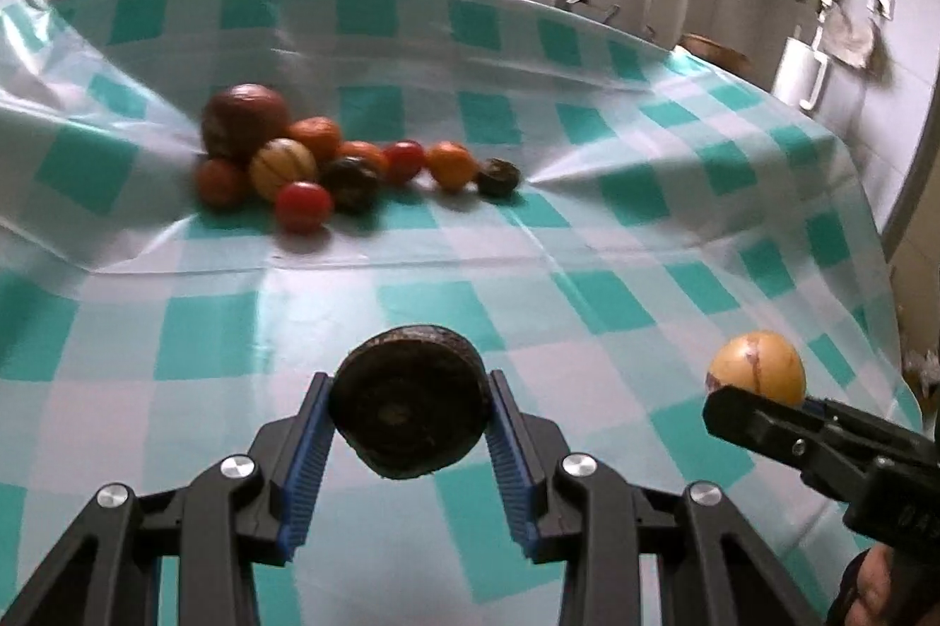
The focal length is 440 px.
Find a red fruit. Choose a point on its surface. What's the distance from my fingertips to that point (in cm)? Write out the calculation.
Where the fingertips would meet: pixel (411, 390), depth ≈ 13.1 cm
Red fruit: pixel (304, 206), depth ≈ 25.6 cm
Forward = object depth − fingertip depth = 25.6 − 13.1 = 12.5 cm
Right of the fingertips ≈ -6.4 cm
Down from the fingertips ≈ -7.8 cm
Distance = √(forward² + right² + down²) = √(12.5² + (-6.4)² + (-7.8)²) = 16.1 cm
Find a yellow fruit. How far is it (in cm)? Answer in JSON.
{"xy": [760, 362], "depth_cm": 11.2}
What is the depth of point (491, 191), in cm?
34.1
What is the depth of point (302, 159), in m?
0.273
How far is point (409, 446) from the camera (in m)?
0.104
